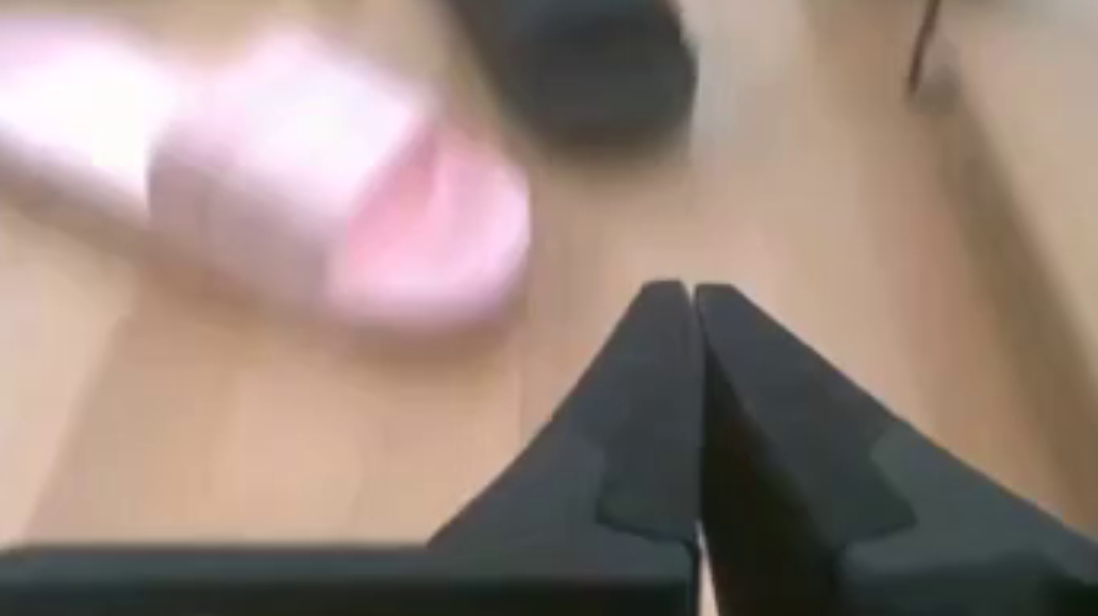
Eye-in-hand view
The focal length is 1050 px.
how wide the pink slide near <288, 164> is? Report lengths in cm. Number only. 9.7
